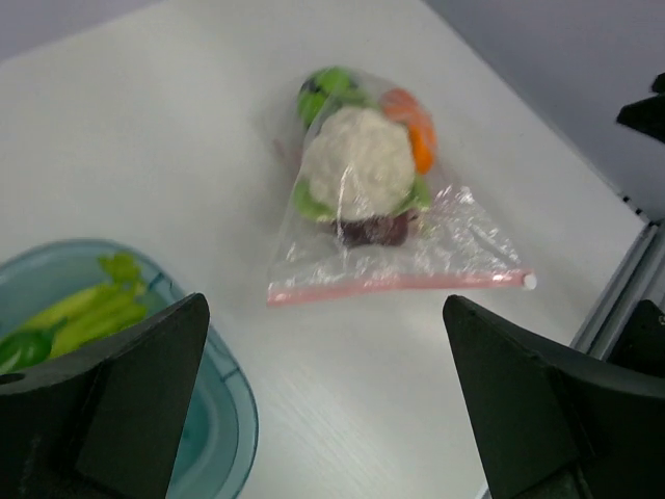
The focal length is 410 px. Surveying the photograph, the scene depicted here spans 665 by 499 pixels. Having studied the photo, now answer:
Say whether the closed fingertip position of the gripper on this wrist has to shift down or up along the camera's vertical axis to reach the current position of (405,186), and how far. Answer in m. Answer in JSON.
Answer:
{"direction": "up", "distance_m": 0.082}

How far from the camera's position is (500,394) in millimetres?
104

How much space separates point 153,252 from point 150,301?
8.8cm

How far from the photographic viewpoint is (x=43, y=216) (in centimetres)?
40.1

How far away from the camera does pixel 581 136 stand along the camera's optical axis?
28.34 inches

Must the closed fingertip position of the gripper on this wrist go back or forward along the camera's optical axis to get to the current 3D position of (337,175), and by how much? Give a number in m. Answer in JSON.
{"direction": "forward", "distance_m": 0.227}

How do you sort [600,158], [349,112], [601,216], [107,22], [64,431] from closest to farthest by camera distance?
[64,431], [349,112], [107,22], [601,216], [600,158]

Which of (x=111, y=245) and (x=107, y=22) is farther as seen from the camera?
(x=107, y=22)

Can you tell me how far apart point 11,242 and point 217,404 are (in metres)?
0.254

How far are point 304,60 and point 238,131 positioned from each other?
0.519 ft

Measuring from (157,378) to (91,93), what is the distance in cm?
47.5

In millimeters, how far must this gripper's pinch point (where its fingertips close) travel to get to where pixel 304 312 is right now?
299

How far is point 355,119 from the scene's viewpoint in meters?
0.385

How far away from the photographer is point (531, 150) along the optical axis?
0.636 m

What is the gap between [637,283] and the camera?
0.600 m

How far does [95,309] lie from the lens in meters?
0.350

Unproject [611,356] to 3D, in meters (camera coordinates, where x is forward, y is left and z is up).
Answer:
(0.540, -0.374, -0.139)

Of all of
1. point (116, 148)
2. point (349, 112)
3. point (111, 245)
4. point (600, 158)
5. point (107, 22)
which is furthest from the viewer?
point (600, 158)

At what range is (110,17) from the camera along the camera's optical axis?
495mm

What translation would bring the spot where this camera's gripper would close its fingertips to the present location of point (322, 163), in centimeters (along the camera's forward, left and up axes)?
(23.5, 0.9, 10.4)

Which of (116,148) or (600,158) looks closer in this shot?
(116,148)

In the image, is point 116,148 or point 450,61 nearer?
point 116,148

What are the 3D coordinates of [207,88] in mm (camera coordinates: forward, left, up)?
(505, 159, 206)

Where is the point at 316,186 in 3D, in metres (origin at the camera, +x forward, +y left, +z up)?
(0.386, 0.017, 0.063)

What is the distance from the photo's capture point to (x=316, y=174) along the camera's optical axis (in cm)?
38.7

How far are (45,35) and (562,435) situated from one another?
601 mm
